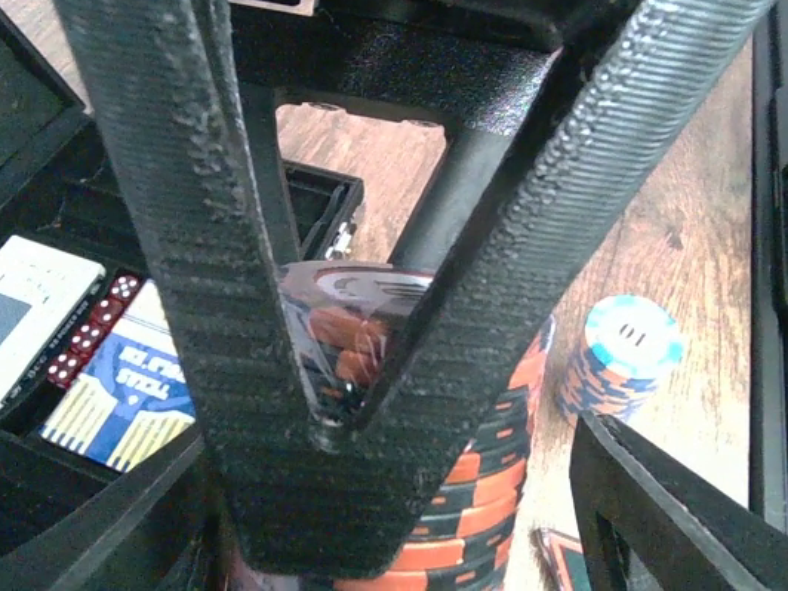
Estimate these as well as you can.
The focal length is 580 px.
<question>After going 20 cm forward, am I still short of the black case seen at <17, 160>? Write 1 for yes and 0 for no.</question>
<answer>1</answer>
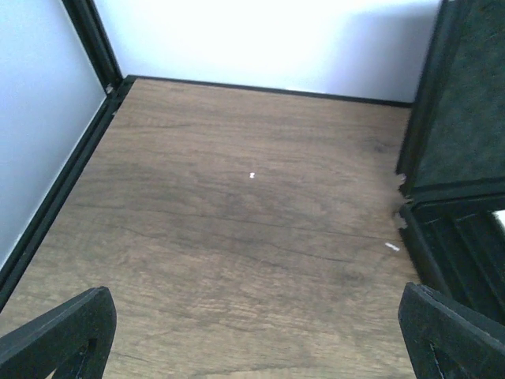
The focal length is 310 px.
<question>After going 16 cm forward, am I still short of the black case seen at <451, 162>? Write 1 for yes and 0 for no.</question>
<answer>1</answer>
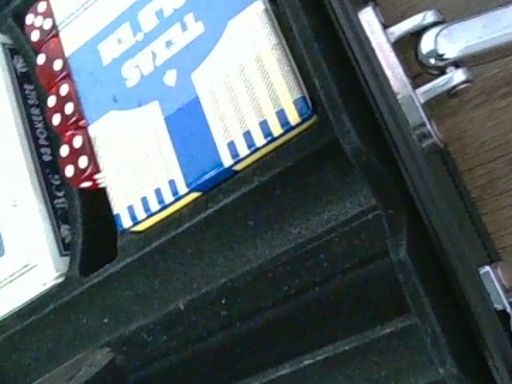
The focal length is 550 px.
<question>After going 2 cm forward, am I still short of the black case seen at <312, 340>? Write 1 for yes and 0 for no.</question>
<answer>1</answer>
